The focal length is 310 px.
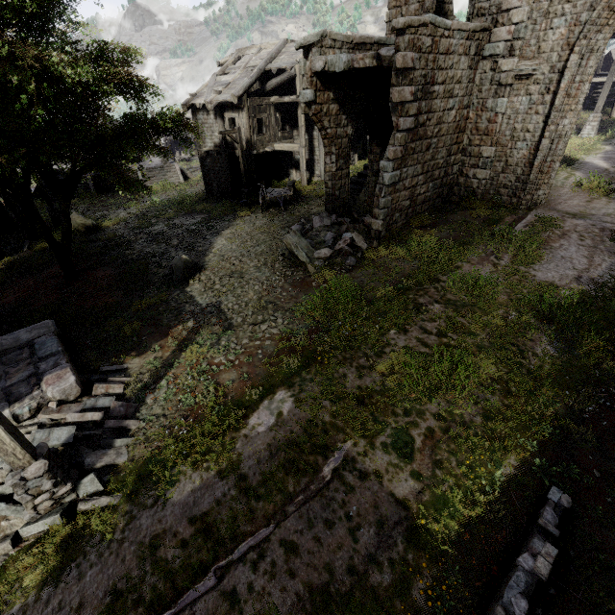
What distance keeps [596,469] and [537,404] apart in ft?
4.09

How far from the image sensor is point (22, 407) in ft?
21.1

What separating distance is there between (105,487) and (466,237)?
1258 cm

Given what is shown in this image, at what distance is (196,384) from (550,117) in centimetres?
1475

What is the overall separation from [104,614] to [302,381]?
4762mm

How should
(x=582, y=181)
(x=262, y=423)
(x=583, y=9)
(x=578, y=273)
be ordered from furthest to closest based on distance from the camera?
(x=582, y=181)
(x=583, y=9)
(x=578, y=273)
(x=262, y=423)

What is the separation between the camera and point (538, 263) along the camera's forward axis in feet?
31.4

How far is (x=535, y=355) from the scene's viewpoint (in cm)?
693

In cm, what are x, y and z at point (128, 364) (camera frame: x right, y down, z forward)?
(-497, 159, 853)

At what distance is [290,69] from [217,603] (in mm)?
23132

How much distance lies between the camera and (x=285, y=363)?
25.7 ft

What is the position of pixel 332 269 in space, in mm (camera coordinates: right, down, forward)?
(889, -1377, 11156)

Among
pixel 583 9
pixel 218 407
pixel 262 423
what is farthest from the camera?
pixel 583 9

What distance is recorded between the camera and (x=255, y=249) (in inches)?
531

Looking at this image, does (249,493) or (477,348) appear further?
(477,348)

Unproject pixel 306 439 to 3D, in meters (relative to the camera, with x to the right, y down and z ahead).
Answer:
(-0.03, 2.57, 5.97)

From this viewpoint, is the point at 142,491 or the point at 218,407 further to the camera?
the point at 218,407

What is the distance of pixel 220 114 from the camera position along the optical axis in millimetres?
20172

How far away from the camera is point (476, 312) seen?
827 centimetres

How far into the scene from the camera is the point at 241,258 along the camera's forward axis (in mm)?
12922

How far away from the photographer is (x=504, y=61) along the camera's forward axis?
440 inches

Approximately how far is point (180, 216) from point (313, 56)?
42.0 ft

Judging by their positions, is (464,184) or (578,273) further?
(464,184)
